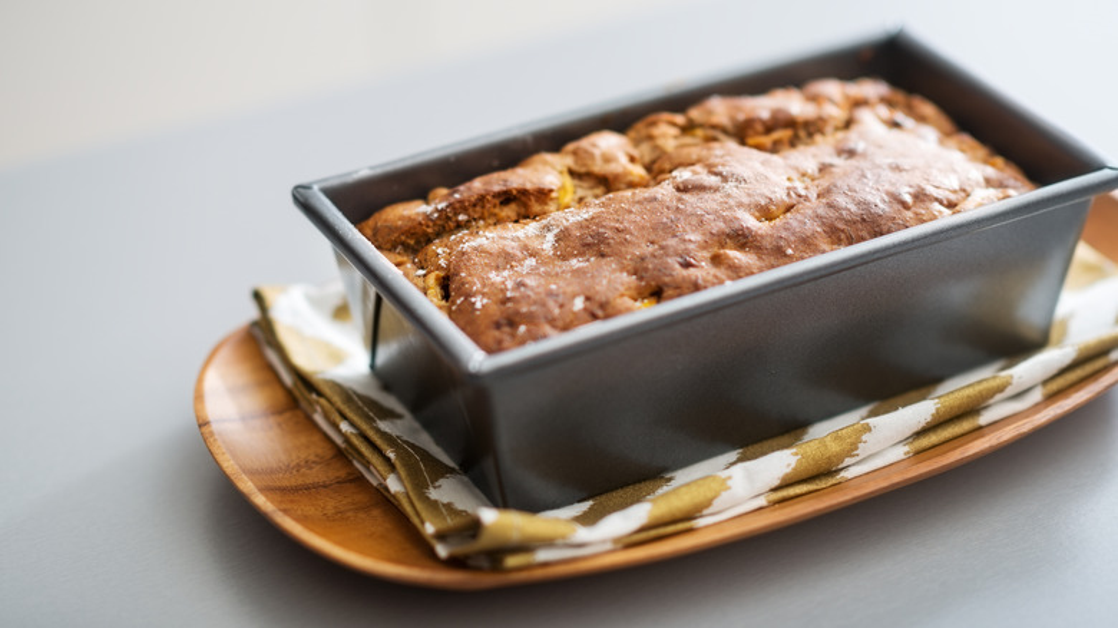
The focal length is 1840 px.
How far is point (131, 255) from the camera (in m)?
0.777
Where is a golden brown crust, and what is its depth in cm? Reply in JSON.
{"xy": [682, 205], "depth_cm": 62.2}
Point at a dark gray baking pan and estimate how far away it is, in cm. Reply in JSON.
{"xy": [736, 324], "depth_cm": 58.4}
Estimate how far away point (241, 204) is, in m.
0.810
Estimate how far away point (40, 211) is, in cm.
80.6
